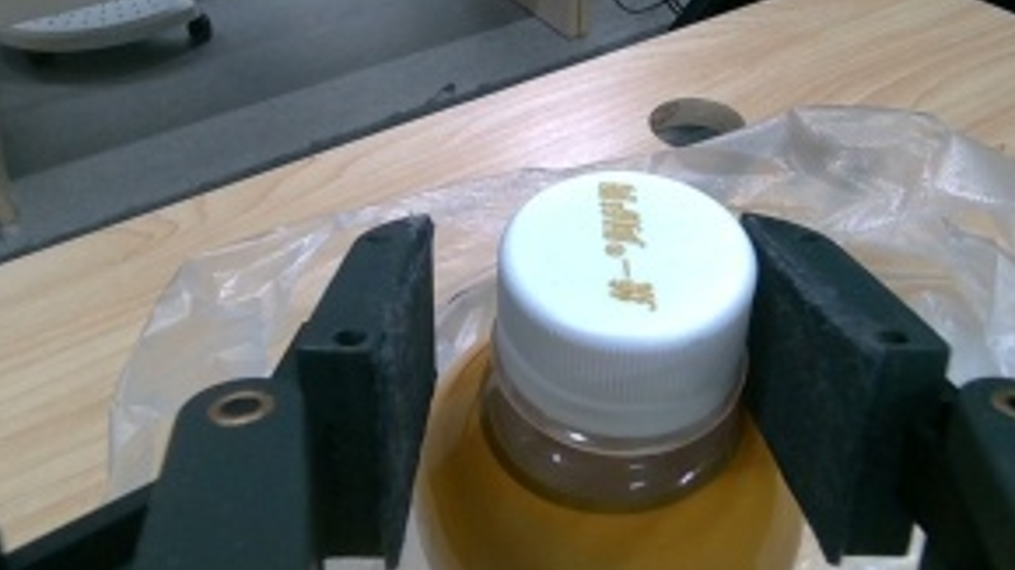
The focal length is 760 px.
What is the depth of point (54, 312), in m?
0.309
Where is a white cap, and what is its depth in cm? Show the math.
Location: (624, 250)
Edges: (617, 436), (632, 174)
Size in the image = √((632 − 617)² + (436 − 174)²) = 262 px
Real size ≈ 2.9 cm
Distance = focal length × real size ÷ size in the image = 760 × 2.9 ÷ 262 = 8.4 cm
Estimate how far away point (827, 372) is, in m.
0.074
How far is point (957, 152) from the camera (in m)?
0.236
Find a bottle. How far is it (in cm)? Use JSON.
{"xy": [610, 519], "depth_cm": 8.1}
